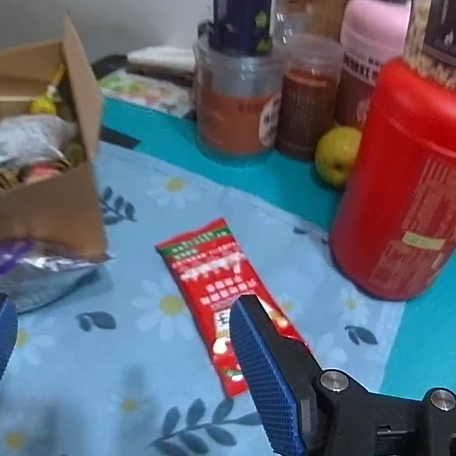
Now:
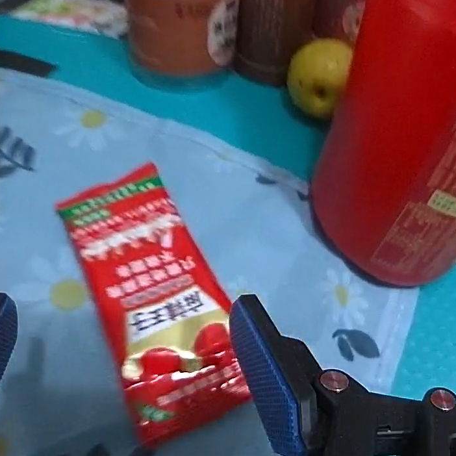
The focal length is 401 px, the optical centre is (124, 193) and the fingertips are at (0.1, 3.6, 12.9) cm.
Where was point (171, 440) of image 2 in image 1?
[246, 392]
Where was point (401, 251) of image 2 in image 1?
[388, 273]
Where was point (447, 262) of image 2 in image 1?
[422, 280]
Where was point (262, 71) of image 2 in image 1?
[296, 150]
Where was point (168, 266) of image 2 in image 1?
[239, 285]
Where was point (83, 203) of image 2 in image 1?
[178, 244]
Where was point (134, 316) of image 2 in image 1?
[219, 315]
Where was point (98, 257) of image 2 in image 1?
[192, 279]
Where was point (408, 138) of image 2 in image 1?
[389, 201]
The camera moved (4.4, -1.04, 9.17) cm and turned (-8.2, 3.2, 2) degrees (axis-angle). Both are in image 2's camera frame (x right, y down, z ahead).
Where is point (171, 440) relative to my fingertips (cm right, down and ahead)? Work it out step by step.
Match in image 1: (246, 392)
Lens distortion: noticeable, but triangulation still works here
Without the rotation = (246, 392) rotated by (8.2, -3.2, -2) degrees = (221, 319)
Shift in y = 319 - 440 = -121 px
Pixels from centre = 319 - 193 = 126 px
Depth = (focal length * move down - pixels from centre * move ahead) / shift = (401 * (-1.04) - 126 * 9.17) / (-121) = (-417.04 - 1155.42) / (-121) = -1572.46 / (-121) = 13.0 cm
Right of the camera ~ 1.8 cm
Down from the camera ~ 9.3 cm
From the fingertips = (right, down, depth) - fingertips = (1.8, 9.3, 13.0) - (0.1, 3.6, 12.9) = (1.7, 5.7, 0.1) cm
Would closing now pinch that exact spot? no
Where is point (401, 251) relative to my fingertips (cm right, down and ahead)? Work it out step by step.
Match in image 1: (388, 273)
Lens distortion: too large to triangulate
Depth by eye ~ 14.1 cm
Right of the camera ~ 11.9 cm
Down from the camera ~ 2.5 cm
From the fingertips = (right, down, depth) - fingertips = (11.9, 2.5, 14.1) - (0.1, 3.6, 12.9) = (11.8, -1.1, 1.2) cm
Would closing now pinch that exact spot? no
